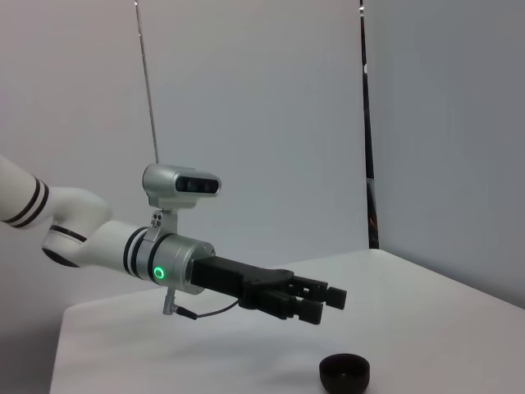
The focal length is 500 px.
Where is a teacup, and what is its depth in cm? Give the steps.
Position in the image: (344, 372)
Endpoints: (320, 373), (369, 373)
Span in pixels = 369 - 320 = 49 px
Actual span ≈ 4.8 cm
Depth = focal length * actual span / span in pixels = 500 * 4.8 / 49 = 49.0 cm
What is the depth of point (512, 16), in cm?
63.6
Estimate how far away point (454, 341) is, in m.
0.604
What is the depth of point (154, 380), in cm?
56.3
